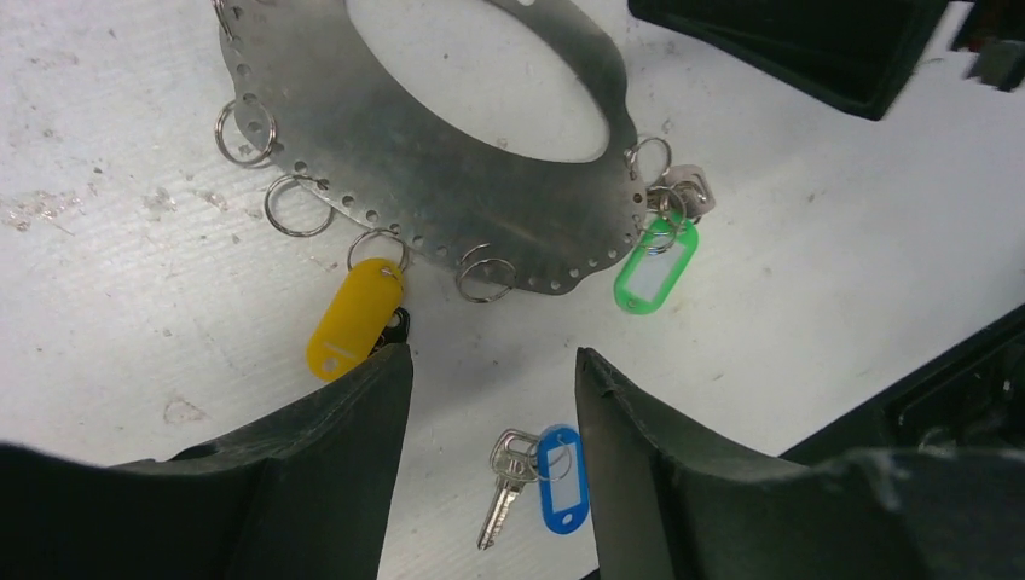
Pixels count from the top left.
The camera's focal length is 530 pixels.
Prompt: To stack the green tag seen at x=649, y=274 on top of the yellow-tagged key seen at x=368, y=299, which way across the picture must the green tag seen at x=649, y=274 be moved, right or left?
[a] left [b] right
Response: [a] left

Prompt: If the yellow-tagged key seen at x=368, y=299 were moved to the other side of the green tag seen at x=649, y=274, which way would it travel in the picture, left or right?
[a] right [b] left
Response: [a] right

